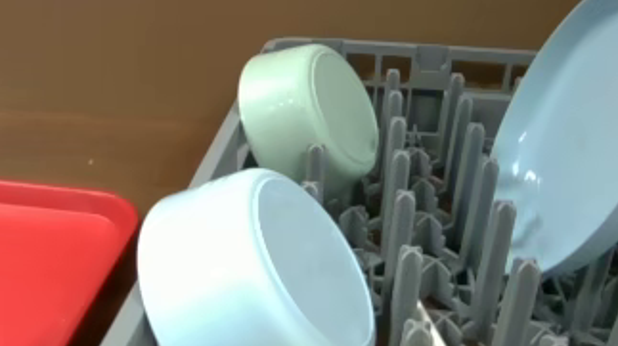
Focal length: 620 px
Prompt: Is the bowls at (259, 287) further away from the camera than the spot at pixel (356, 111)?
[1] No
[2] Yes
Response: [1] No

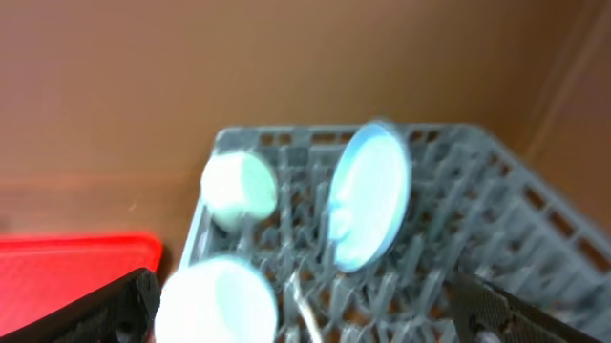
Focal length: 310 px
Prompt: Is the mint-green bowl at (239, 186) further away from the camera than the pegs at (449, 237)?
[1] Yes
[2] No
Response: [2] No

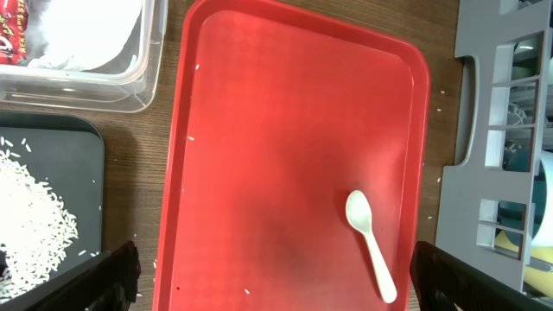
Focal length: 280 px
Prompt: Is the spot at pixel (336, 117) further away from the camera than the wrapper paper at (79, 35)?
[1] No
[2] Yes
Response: [2] Yes

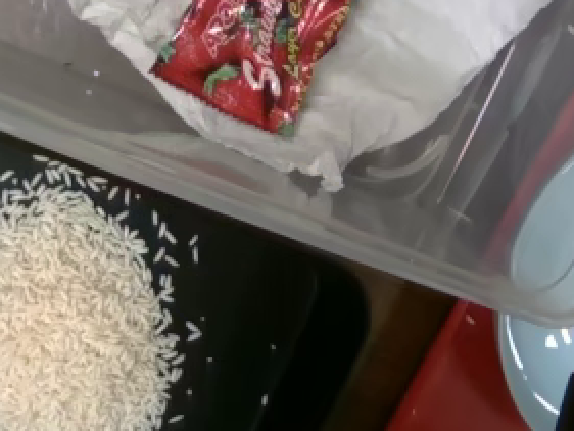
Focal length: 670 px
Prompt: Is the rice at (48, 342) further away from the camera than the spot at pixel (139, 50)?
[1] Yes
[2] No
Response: [1] Yes

